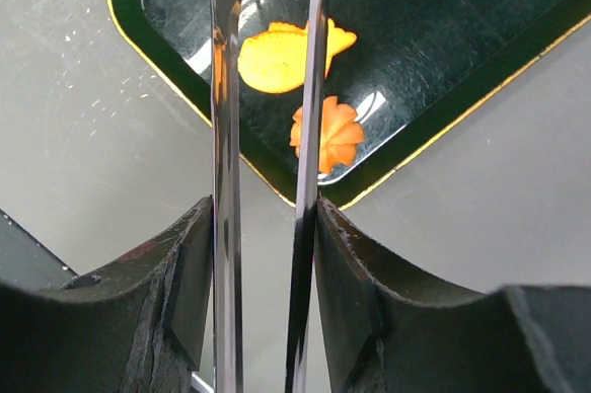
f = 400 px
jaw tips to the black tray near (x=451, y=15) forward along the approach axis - 11 cm
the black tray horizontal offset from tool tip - 10 cm to the right
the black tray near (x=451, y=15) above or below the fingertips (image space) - above
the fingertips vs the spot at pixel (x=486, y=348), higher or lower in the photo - higher
